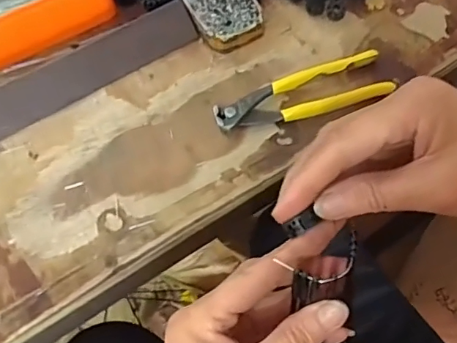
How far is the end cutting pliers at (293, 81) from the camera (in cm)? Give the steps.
Edge pixels: (223, 131), (390, 80)
True size across the line of sight ≈ 16.2 cm
Size in pixels = √((390 - 223)² + (131 - 80)²) = 175 px
Focal length ≈ 500 px
Depth = focal length × true size / size in pixels = 500 × 16.2 / 175 = 46.3 cm
